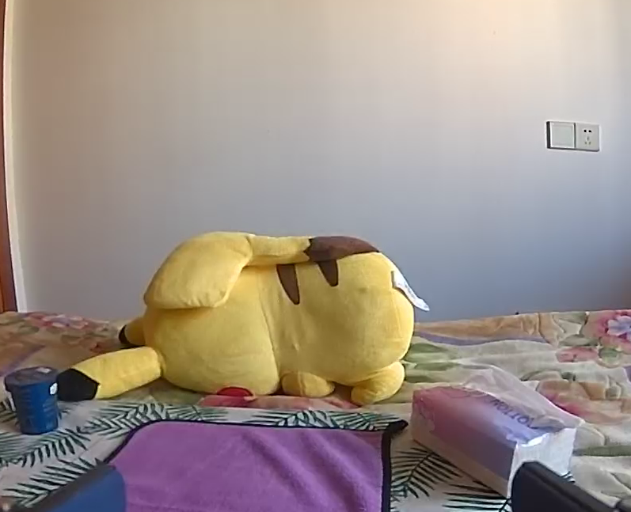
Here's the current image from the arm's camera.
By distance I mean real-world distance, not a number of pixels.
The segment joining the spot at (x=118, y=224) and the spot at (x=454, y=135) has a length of 3.7 feet.
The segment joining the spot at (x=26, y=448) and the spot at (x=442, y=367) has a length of 1.9 feet.
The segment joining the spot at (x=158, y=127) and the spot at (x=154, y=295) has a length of 4.0 feet.
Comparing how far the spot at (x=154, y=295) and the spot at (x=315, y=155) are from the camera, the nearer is the spot at (x=154, y=295).
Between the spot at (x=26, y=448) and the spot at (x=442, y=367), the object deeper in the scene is the spot at (x=442, y=367).
